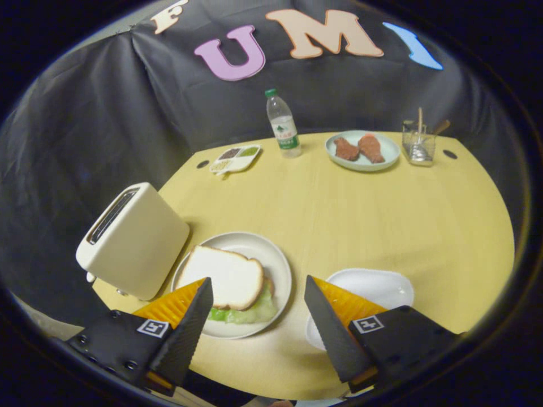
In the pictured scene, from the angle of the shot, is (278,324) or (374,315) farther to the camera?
(278,324)

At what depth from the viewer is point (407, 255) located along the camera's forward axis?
23.4 cm

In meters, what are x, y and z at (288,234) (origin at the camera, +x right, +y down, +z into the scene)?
(0.032, 0.067, 0.339)

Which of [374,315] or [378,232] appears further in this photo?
[378,232]

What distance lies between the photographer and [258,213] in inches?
15.72

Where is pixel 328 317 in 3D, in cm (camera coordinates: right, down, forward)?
(3.4, 7.4, 8.3)

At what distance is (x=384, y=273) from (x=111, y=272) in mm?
432

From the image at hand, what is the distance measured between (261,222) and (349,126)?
1.867 ft

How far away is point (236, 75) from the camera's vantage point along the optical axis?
21.78 inches

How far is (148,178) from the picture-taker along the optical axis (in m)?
0.742

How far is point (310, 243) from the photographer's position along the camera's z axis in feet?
1.024

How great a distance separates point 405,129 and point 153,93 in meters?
1.046

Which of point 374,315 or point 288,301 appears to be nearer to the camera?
point 374,315

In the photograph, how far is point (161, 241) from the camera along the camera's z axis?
1.002ft

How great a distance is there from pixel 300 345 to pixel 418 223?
30.6 cm

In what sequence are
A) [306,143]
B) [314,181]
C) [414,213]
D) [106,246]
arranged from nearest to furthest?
[106,246], [414,213], [314,181], [306,143]

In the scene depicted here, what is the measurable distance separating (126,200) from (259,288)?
0.310 meters

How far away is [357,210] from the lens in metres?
0.333

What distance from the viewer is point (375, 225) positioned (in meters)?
0.296

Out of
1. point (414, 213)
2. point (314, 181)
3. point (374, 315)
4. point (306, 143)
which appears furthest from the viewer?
point (306, 143)

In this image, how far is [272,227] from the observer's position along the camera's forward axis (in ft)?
1.188

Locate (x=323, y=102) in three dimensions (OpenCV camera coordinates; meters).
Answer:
(0.198, -0.436, 0.577)

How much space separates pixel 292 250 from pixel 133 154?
83.7cm
